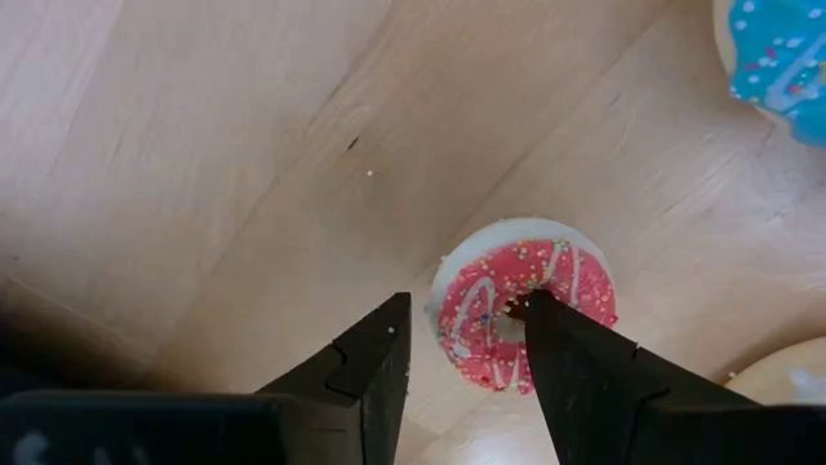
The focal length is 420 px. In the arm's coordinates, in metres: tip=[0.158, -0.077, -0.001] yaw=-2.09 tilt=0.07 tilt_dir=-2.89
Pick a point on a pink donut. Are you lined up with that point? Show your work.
Pink donut: pixel (525, 253)
Spot straight below the gripper: (455, 309)
Offset right in the picture ~ 0.016 m
Offset up in the picture ~ 0.017 m
Picture right, in the arm's axes = (cos(yaw), sin(yaw)) = (cos(-2.09), sin(-2.09)) = (-0.496, -0.868)
Picture up, in the arm's axes = (-sin(yaw), cos(yaw)) = (0.868, -0.496)
Move = offset right * picture right + offset up * picture up = 0.016 * (-0.496, -0.868) + 0.017 * (0.868, -0.496) = (0.007, -0.022) m
Target = tip + move = (0.158, -0.077) + (0.007, -0.022) = (0.165, -0.099) m
Length of the move = sqrt(0.007**2 + (-0.022)**2) = 0.023 m
Lined up (within 0.02 m)? 0.023 >= 0.02, so no
